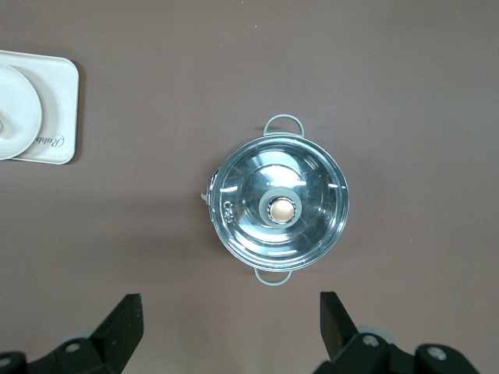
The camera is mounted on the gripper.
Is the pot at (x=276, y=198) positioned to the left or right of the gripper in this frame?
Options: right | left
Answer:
right
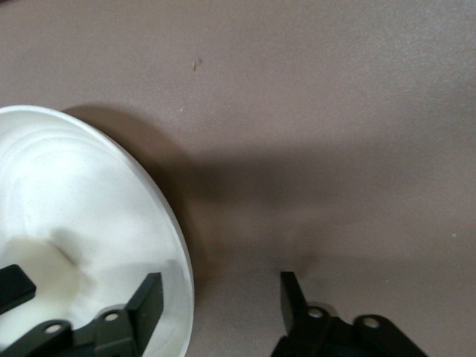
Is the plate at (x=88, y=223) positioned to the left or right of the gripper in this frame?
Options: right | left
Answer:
left
